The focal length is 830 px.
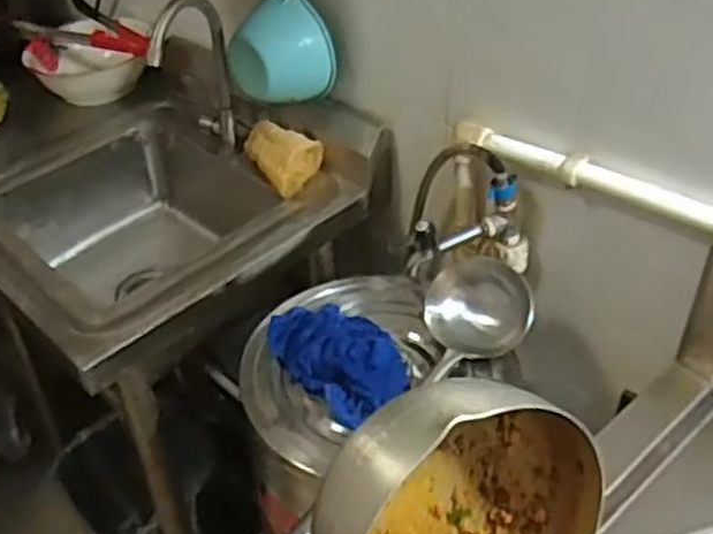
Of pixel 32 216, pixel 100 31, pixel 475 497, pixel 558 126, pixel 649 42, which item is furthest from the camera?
pixel 100 31

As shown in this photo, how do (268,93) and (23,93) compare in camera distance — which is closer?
(268,93)

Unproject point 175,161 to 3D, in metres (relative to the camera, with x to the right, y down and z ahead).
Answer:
(-0.294, -0.171, 1.314)

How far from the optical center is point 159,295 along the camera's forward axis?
0.968m

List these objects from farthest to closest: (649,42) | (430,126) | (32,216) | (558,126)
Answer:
(32,216) > (430,126) > (558,126) > (649,42)

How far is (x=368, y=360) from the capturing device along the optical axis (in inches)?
36.39

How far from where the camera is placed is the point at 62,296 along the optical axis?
0.969 metres

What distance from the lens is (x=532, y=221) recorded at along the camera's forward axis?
101.4 cm

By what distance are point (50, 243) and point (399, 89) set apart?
1.988ft

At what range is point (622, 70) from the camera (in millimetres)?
866

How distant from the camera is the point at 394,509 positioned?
23.20 inches

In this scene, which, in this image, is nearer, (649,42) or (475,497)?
(475,497)

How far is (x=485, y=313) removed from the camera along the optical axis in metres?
0.969

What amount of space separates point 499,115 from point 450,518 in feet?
1.664

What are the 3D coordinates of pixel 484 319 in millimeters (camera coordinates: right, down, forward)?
(144, 59, 970)

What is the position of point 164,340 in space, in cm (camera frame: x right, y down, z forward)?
(-22.3, 8.4, 94.7)

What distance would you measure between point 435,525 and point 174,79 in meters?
0.945

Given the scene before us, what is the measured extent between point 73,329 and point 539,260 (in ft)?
1.846

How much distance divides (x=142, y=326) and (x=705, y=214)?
58.8 cm

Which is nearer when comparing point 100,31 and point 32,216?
point 32,216

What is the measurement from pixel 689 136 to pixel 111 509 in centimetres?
107.4

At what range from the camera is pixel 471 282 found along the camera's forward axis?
0.970m

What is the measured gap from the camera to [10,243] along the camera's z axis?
1049 mm
